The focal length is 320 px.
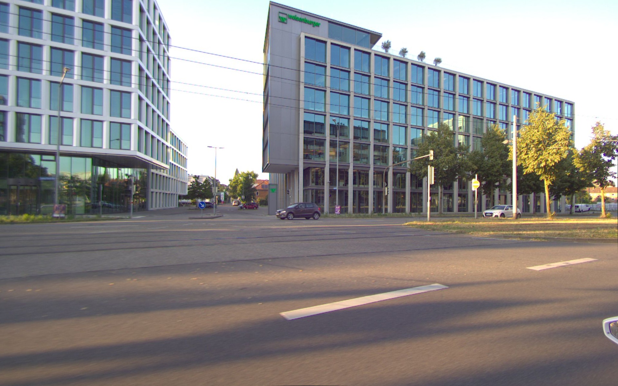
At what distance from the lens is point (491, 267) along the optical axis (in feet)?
22.1

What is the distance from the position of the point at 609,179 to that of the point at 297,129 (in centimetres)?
3664

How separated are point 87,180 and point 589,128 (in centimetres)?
5666

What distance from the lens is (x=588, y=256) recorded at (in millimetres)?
8262

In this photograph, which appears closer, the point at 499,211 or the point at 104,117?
the point at 499,211

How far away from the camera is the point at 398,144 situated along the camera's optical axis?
52156mm

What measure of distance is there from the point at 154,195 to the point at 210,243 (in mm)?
60103

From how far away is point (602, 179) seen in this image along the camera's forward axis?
3427cm

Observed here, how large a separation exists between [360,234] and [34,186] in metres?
41.4

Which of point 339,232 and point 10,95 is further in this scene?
point 10,95

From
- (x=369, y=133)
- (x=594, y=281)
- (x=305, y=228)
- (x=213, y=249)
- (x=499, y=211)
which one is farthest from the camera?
(x=369, y=133)

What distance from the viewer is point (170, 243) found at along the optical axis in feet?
29.3

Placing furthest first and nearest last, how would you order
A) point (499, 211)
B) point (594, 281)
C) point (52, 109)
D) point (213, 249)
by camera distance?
1. point (52, 109)
2. point (499, 211)
3. point (213, 249)
4. point (594, 281)

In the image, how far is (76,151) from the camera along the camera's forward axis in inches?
1332

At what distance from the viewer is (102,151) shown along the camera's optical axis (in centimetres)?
3452

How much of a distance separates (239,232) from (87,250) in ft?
16.2

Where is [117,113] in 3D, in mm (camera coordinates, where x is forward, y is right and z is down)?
(35185, -21498, -8792)

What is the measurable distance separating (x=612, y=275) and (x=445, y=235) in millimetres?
5768

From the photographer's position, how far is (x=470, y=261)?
7368 mm

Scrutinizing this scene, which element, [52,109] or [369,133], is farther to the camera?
[369,133]

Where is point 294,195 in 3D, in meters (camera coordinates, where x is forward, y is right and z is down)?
(48.19, -2.63, -0.02)

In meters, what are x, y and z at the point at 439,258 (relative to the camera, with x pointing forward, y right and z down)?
(7.54, 3.05, 1.45)

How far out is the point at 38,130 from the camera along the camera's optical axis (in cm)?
3224
